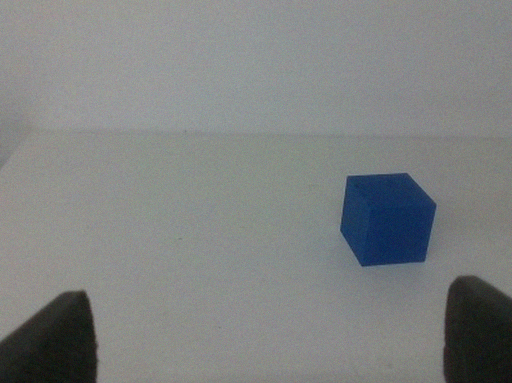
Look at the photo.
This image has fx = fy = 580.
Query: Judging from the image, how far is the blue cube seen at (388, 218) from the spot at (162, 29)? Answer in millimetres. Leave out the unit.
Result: 329
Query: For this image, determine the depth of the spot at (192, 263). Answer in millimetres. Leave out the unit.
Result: 446
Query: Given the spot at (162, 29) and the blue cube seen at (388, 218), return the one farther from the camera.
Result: spot at (162, 29)
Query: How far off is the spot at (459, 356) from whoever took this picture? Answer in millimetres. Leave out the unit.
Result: 113
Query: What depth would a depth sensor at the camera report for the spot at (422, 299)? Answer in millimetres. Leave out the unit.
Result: 417
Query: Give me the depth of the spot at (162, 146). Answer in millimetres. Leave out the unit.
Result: 639
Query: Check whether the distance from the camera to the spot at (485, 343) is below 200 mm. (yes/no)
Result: yes
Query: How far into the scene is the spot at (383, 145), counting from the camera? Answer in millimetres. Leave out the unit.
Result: 659
